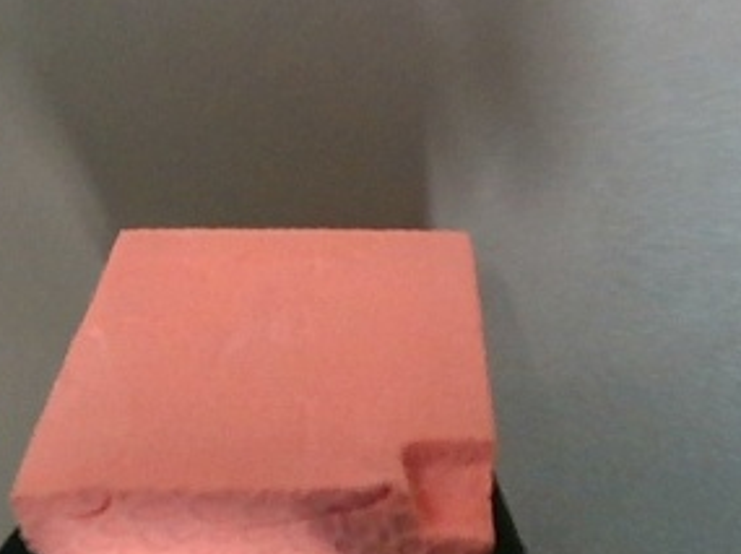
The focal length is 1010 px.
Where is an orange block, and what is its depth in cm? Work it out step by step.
Pixel: (250, 495)
Endpoints: (14, 500), (487, 500)
Size in pixels = 487 - 14 = 473 px
Physical size ≈ 5.6 cm
Distance = focal length · physical size / size in pixels = 1010 · 5.6 / 473 = 12.0 cm
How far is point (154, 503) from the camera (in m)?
0.117
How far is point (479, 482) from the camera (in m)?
0.124
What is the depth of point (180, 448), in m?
0.122
